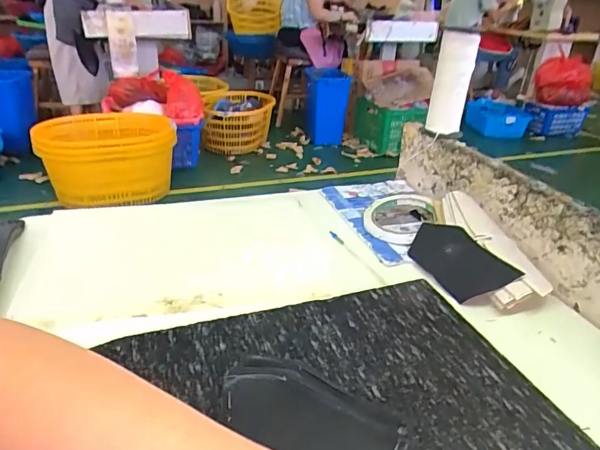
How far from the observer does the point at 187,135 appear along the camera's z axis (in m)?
2.845

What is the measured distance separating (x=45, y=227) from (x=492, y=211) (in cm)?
55.8

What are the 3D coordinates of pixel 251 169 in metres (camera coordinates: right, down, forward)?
(-0.309, -0.358, 2.958)

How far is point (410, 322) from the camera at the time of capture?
1.343ft

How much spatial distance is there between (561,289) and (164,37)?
104.81 inches

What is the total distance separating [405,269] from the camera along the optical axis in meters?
0.519

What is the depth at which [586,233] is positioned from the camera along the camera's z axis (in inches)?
17.64

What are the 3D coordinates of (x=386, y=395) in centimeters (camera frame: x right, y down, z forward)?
(6.2, 12.4, 33.5)

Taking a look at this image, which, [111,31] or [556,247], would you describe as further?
[111,31]

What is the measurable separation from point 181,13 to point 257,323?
2.588m

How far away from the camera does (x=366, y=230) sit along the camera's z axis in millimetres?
584

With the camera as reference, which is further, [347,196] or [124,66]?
[124,66]

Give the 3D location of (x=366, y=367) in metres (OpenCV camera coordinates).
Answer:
(0.052, 0.111, 0.358)

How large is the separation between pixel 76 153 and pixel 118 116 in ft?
1.553

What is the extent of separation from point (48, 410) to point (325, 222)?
40.7 cm

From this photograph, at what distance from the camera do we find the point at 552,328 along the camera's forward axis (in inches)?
17.24

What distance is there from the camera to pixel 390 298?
0.439 metres

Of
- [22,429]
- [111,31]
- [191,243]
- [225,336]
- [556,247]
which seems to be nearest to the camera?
[22,429]

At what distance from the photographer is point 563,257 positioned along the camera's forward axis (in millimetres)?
476

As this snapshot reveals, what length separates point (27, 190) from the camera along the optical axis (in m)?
2.563

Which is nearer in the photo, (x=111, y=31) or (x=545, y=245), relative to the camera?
(x=545, y=245)

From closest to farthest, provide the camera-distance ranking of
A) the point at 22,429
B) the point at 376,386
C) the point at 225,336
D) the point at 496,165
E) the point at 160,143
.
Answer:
the point at 22,429
the point at 376,386
the point at 225,336
the point at 496,165
the point at 160,143

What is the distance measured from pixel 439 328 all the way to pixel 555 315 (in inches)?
5.61
